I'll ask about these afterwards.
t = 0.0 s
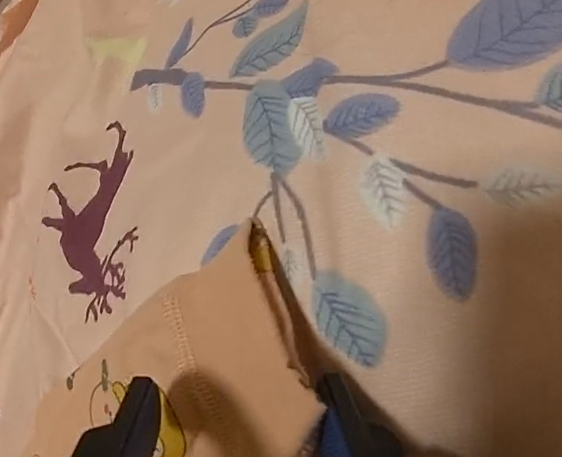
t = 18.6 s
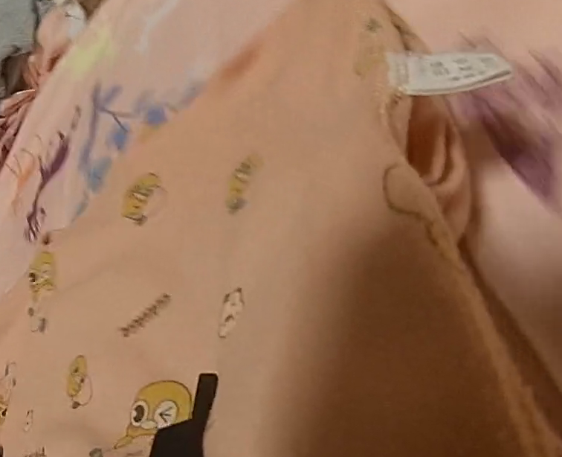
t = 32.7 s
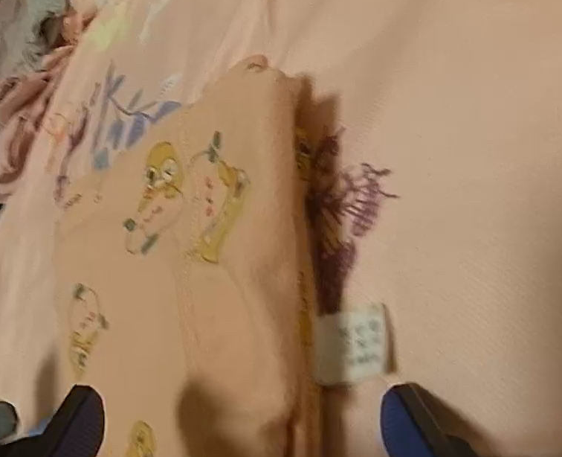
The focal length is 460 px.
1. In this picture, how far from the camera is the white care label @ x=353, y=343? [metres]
0.123m.
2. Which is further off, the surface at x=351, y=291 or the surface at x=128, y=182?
The surface at x=128, y=182.
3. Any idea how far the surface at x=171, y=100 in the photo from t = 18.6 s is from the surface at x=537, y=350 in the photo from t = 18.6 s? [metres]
0.222m.
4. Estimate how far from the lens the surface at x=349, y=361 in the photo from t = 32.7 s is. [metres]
0.122m.
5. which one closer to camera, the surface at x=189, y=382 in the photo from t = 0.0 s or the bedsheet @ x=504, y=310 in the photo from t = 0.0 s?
The bedsheet @ x=504, y=310 in the photo from t = 0.0 s.
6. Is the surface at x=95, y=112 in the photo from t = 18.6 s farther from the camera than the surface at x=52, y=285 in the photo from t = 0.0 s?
Yes.
